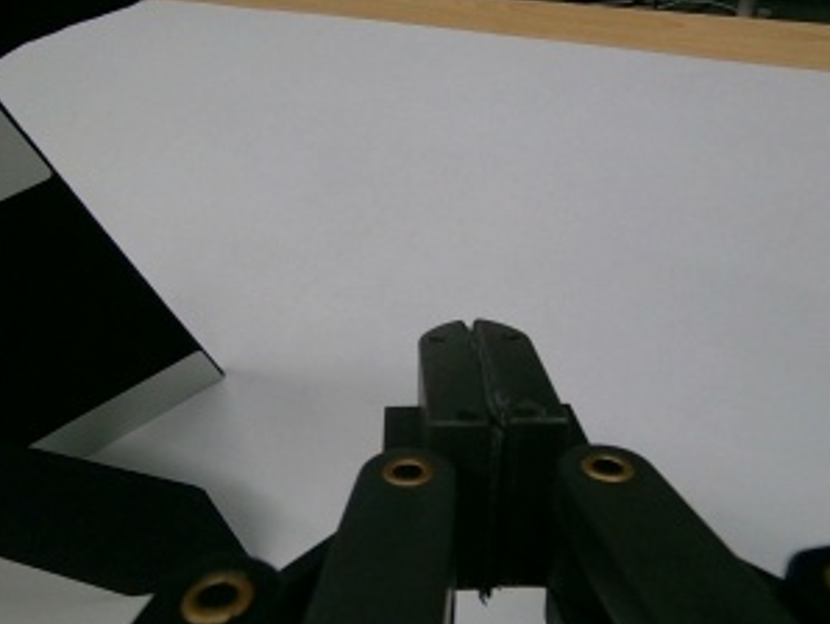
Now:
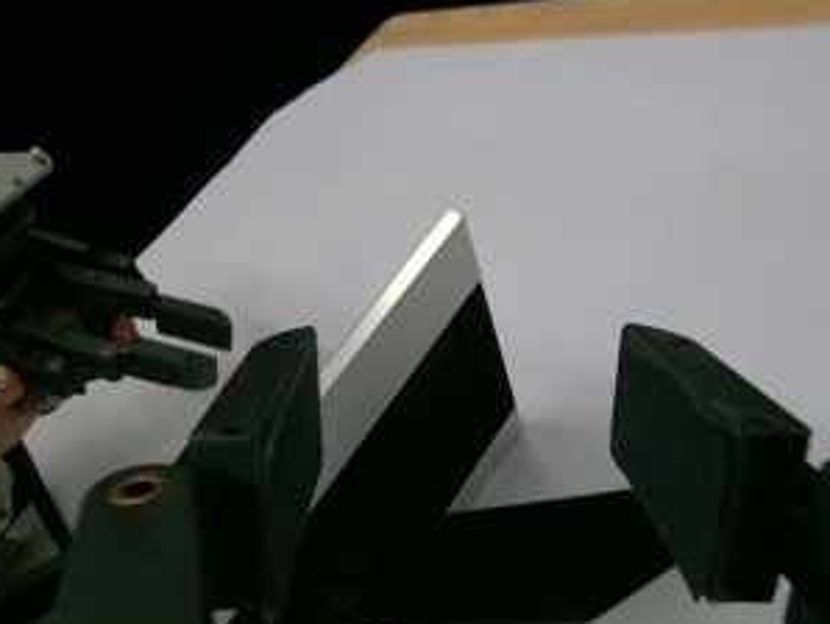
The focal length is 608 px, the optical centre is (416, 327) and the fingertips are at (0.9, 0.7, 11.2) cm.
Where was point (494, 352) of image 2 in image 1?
[130, 274]
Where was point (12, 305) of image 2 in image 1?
out of view
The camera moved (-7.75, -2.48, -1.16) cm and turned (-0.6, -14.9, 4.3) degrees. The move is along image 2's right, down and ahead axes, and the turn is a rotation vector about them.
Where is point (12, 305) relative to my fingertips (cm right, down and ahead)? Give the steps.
Same point in image 1: out of view, so can't triangulate
Depth ≈ 27.9 cm
Right of the camera ≈ -18.8 cm
Down from the camera ≈ -1.1 cm
From the fingertips = (right, down, depth) - fingertips = (-18.8, -1.1, 27.9) - (0.9, 0.7, 11.2) = (-19.7, -1.8, 16.7) cm
Between the fingers? no
